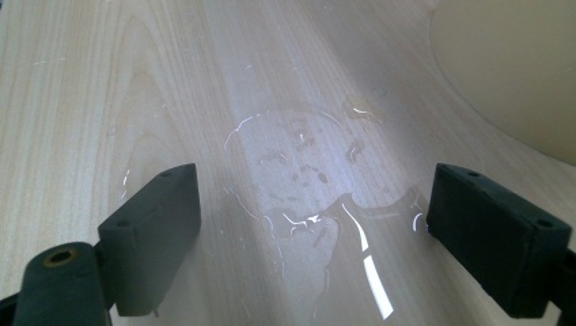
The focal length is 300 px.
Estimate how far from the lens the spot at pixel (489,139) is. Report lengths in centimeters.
11.9 centimetres

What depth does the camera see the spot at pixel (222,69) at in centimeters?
13.9 centimetres

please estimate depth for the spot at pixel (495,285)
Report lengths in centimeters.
6.9 centimetres

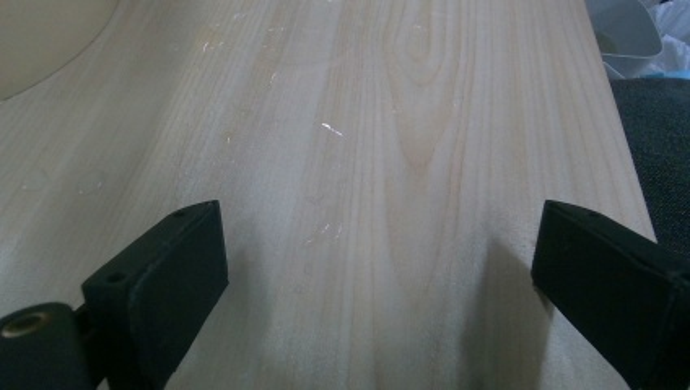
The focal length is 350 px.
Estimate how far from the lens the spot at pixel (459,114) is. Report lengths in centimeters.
12.7 centimetres

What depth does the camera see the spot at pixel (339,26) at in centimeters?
14.9 centimetres

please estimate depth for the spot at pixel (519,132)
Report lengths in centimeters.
12.4 centimetres

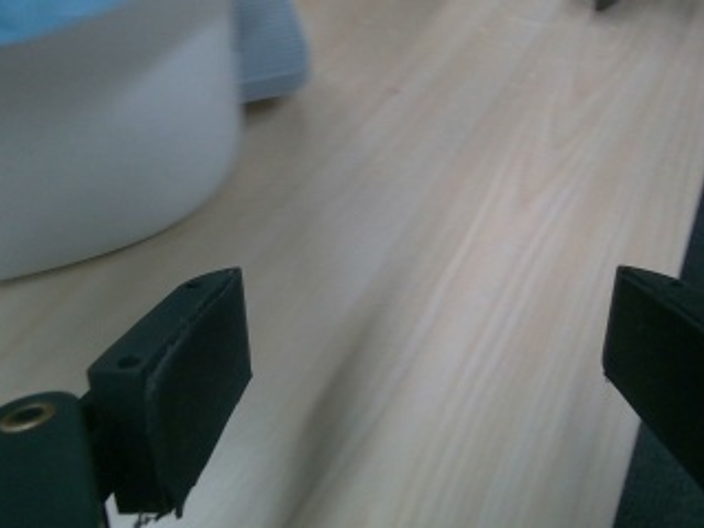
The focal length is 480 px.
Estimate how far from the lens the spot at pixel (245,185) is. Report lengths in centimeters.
19.5 centimetres

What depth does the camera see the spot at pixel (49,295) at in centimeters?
16.6 centimetres

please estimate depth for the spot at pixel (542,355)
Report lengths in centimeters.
17.1 centimetres

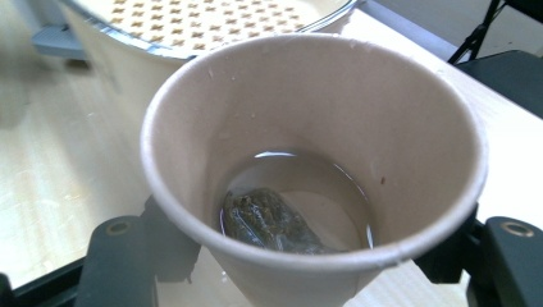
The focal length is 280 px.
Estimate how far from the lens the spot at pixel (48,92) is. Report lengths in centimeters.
25.0 centimetres

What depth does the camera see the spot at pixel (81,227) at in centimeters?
18.1 centimetres

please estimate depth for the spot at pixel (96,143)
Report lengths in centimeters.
22.2 centimetres

